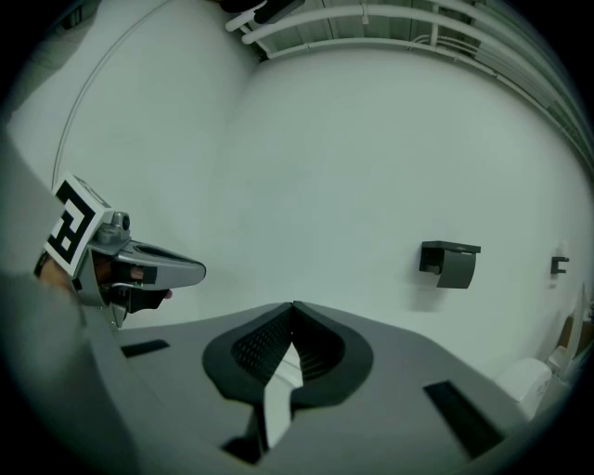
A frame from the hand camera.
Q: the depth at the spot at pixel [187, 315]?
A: 63.0 centimetres
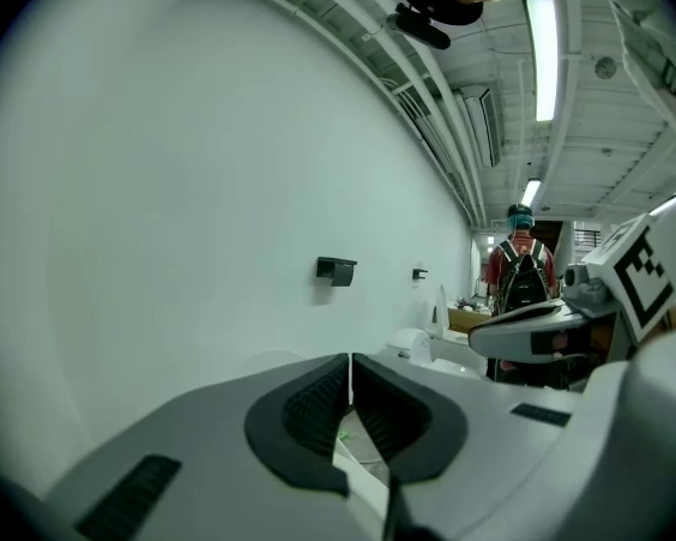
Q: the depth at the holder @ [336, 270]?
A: 79.9 centimetres
